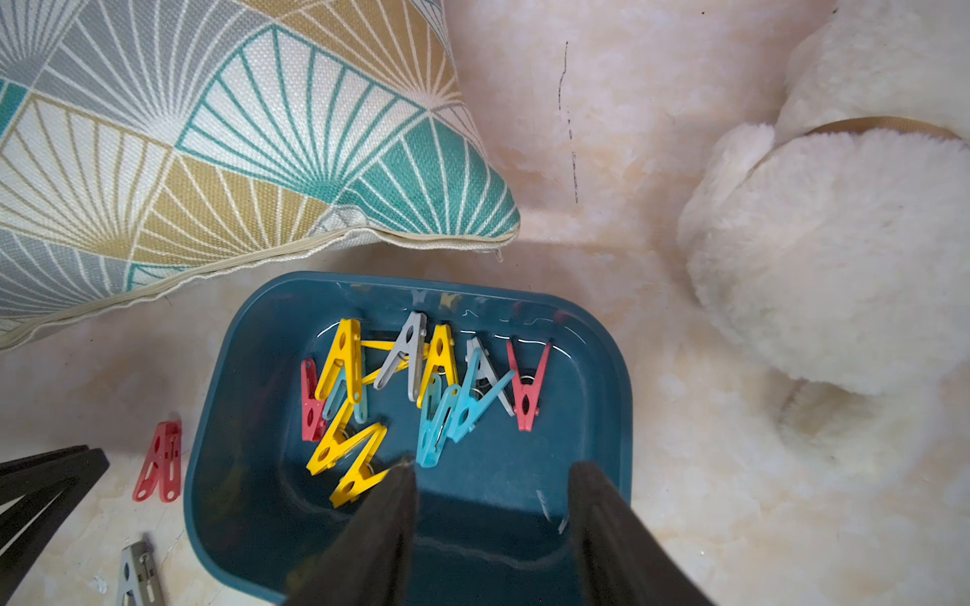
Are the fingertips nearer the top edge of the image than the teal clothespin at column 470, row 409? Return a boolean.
False
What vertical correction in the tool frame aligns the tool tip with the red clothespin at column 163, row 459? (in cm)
Down by 14.5 centimetres
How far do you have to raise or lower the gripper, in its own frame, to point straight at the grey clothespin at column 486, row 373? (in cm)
Down by 6.1 centimetres
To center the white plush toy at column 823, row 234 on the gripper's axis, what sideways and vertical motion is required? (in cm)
Right by 13.8 centimetres / up by 4.7 centimetres
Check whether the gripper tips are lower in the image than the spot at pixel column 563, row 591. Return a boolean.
False
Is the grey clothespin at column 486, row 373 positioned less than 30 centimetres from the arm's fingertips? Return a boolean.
True
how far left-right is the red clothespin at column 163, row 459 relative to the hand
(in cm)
Left by 26.6 centimetres
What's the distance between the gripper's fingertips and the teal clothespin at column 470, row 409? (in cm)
Approx. 12.7 centimetres
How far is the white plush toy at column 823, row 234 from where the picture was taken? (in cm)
Approx. 14.0 centimetres
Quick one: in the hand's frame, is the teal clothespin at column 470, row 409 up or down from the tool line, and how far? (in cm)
Down by 7.1 centimetres
